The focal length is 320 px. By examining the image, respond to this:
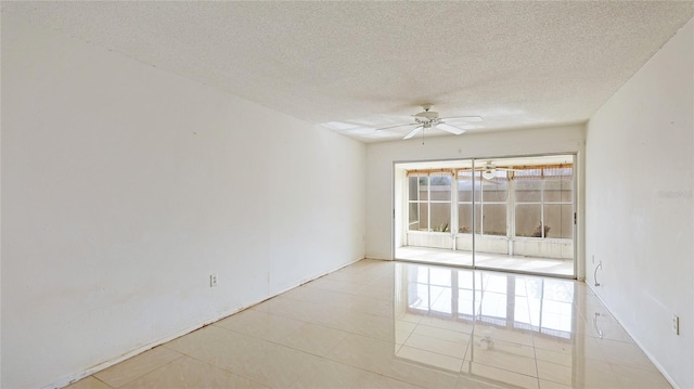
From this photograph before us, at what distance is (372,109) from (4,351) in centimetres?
362

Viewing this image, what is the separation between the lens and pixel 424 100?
137 inches

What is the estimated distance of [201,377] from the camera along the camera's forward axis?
7.31ft

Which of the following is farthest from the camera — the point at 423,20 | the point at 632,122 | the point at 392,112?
the point at 392,112

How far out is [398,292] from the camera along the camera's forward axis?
418 centimetres

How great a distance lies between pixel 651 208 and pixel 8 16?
4476mm

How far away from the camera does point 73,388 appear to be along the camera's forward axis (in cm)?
210

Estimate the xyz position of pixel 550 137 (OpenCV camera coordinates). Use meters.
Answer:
(3.05, -0.86, 4.86)

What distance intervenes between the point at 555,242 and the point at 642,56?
4.95m

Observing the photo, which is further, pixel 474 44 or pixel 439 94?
pixel 439 94

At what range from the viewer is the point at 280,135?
162 inches

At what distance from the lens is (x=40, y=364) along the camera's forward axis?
79.9 inches

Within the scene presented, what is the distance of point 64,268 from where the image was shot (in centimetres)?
214

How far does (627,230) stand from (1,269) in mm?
4684

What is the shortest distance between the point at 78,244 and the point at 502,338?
3.37 meters

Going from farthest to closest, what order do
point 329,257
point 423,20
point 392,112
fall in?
point 329,257 → point 392,112 → point 423,20

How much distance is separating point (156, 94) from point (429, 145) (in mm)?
4291

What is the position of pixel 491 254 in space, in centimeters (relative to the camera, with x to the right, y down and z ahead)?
(310, 128, 694)

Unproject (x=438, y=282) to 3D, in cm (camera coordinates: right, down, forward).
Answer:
(132, 126, 466)

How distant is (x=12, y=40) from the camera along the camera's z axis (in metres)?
1.90

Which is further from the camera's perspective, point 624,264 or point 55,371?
point 624,264

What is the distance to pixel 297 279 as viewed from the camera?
445 centimetres

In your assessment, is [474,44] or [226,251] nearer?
[474,44]
